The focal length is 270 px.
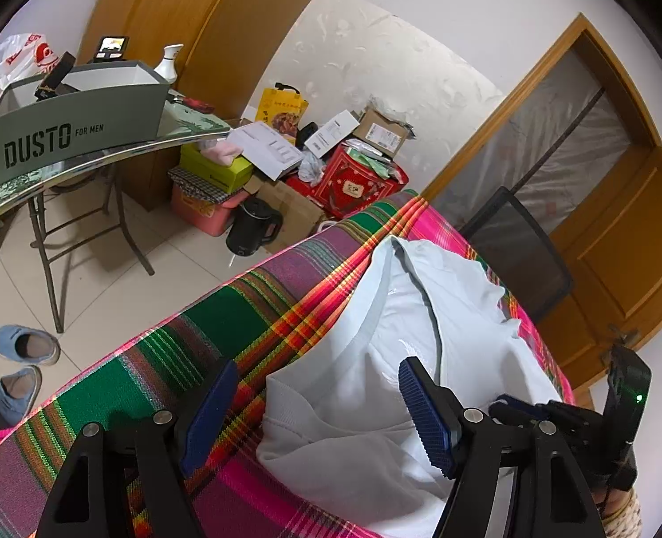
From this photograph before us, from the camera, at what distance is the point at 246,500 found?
7.5cm

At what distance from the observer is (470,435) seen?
0.063 metres

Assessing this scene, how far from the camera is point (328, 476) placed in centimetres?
9.0

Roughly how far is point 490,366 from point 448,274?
0.121 m

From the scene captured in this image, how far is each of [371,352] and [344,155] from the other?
921 mm

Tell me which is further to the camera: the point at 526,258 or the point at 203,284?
the point at 203,284

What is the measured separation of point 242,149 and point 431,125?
78.1 centimetres

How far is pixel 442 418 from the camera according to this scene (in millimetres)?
71

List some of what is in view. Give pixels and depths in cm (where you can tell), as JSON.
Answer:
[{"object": "black kettle", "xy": [251, 227], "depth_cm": 103.5}, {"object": "side table", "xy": [100, 161], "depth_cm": 29.3}, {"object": "plaid cloth", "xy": [189, 338], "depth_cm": 11.1}, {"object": "grey DUSTO box", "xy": [74, 116]}]

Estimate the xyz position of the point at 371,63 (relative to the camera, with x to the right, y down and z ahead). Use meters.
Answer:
(0.177, -0.874, 0.908)

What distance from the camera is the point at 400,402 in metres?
0.149

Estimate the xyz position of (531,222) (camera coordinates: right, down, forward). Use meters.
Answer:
(0.628, -0.157, 0.679)

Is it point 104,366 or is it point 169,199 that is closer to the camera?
point 104,366

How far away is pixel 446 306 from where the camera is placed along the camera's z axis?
0.262 meters

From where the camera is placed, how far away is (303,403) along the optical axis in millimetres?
113

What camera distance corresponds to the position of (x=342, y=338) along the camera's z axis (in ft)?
0.526

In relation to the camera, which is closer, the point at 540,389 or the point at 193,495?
the point at 193,495

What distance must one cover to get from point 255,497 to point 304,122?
1307 millimetres
